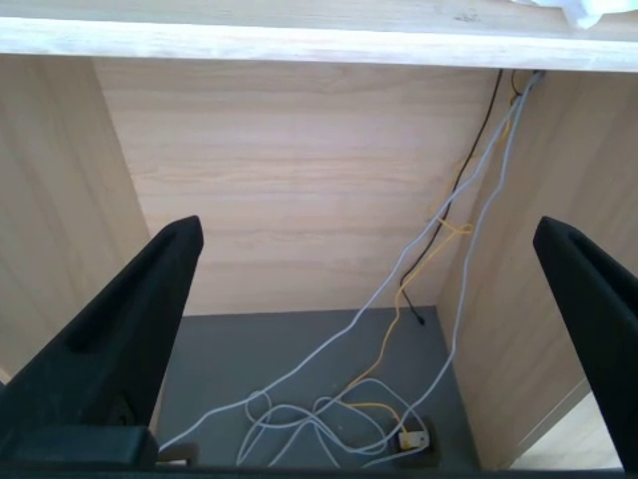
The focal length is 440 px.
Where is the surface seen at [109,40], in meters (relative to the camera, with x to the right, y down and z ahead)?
(-0.106, -0.101, 0.235)

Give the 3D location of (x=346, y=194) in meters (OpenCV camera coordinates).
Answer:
(0.060, -0.092, 0.949)

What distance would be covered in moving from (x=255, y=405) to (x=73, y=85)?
0.749m

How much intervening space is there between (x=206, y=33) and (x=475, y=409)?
3.297 feet

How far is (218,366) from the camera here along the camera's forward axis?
3.619 feet

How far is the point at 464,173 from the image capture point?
915 mm

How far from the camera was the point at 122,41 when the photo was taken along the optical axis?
0.235 m

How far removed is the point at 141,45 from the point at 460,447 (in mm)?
1048

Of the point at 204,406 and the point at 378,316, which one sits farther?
the point at 378,316

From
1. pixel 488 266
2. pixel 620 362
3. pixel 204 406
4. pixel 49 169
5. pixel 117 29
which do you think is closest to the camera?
pixel 620 362

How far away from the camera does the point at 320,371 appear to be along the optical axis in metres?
1.102

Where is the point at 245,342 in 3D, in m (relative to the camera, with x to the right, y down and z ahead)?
(-0.186, 0.265, 1.150)

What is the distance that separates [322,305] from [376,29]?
1018 millimetres

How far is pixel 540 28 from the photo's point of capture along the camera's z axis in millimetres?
248

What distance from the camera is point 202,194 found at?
926 millimetres

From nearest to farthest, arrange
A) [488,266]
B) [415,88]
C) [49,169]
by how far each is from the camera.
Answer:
[49,169]
[415,88]
[488,266]

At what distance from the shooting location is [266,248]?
3.433ft

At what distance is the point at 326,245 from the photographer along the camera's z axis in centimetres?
105.1

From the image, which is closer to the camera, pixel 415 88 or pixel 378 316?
pixel 415 88

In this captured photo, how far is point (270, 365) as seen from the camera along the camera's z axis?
111.0cm

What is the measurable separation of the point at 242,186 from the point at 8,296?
48.5 centimetres

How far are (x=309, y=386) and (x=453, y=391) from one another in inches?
14.07

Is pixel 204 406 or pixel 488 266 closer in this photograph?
pixel 488 266
